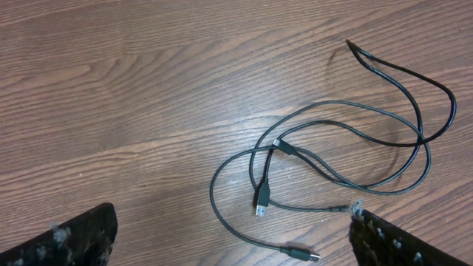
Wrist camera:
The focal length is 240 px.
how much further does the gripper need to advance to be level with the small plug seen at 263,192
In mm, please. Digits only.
170
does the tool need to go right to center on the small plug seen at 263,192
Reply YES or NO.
YES
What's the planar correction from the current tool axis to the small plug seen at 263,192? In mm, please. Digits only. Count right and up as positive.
[33, -129]
